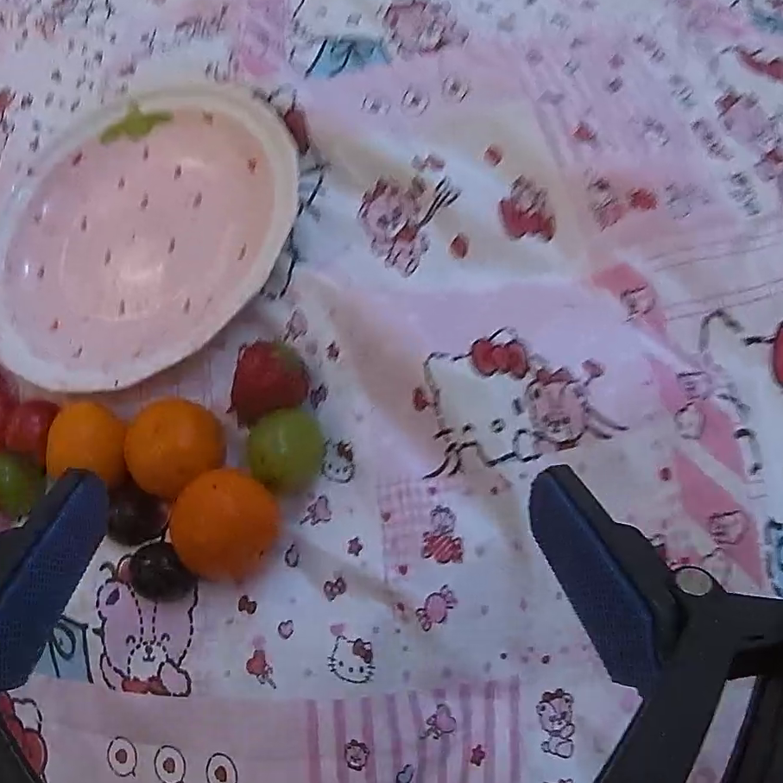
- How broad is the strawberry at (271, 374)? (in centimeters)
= 3.3
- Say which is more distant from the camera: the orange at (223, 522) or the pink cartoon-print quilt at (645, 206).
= pink cartoon-print quilt
